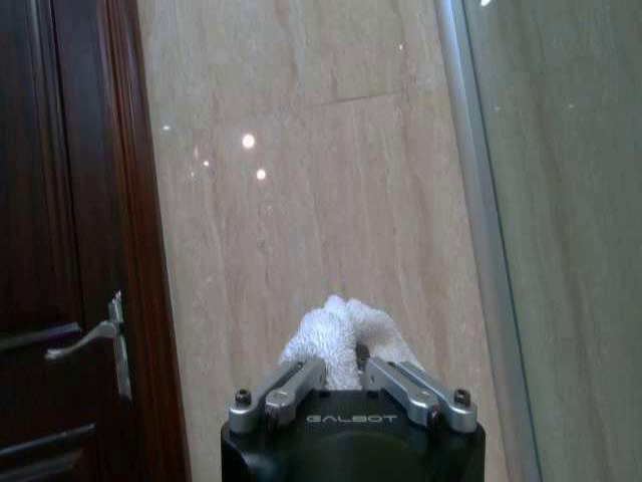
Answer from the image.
- If you measured from the camera, how much farther would the surface at column 182, row 375 be than the towel at column 342, row 340 in cm?
- approximately 31.6 centimeters
- Does the metal frame strip at column 470, row 201 sit beyond the 80 centimeters mark from the camera? Answer yes or no.
- no
- Please compute the straight-line distance between the metal frame strip at column 470, row 201 and the towel at column 342, row 340. [cm]
- approximately 44.5 centimeters
